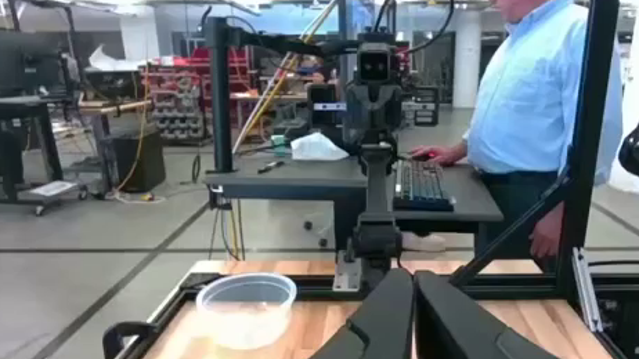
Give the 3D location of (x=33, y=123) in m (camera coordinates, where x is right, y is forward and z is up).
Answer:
(-2.282, 3.913, 0.439)

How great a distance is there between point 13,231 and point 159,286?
141.4 cm

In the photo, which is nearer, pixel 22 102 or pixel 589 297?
pixel 589 297

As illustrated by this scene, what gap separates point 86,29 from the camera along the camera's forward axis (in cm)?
467.1

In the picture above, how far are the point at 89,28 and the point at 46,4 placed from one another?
360mm

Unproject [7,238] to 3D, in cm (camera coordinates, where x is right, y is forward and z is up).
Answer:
(-197.5, 306.3, -38.4)

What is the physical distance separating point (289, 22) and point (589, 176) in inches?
164.30

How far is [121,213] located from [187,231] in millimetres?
663

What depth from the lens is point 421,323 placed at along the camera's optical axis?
0.281 ft

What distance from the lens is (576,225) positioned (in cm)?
68.4

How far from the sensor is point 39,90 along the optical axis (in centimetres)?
408.3

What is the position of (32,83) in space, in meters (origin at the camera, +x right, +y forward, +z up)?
(-2.357, 4.048, 0.784)

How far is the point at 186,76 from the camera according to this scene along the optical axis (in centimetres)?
428.2

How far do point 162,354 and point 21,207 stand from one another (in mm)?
3552

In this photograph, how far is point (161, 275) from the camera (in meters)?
2.512

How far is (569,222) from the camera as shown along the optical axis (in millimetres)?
686

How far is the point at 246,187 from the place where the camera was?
105.9 cm

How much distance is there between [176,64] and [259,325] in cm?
403.7

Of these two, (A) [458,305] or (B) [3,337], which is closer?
(A) [458,305]

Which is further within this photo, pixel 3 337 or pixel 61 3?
pixel 61 3

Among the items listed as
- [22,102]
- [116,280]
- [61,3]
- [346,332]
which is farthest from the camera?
[61,3]

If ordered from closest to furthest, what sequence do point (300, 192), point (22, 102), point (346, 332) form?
1. point (346, 332)
2. point (300, 192)
3. point (22, 102)

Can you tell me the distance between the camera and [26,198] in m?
3.589
